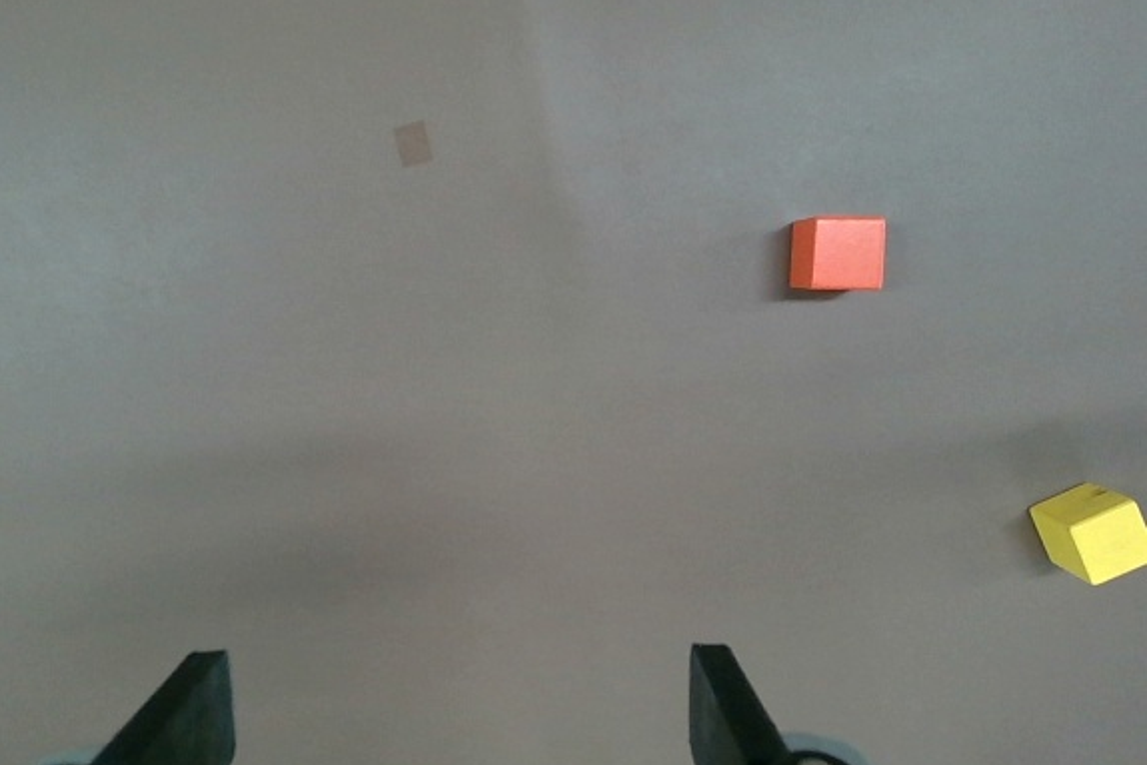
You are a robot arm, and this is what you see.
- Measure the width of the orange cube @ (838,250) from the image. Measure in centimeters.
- 6.0cm
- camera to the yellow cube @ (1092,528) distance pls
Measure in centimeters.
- 53.9cm
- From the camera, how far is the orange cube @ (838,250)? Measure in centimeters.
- 52.2cm
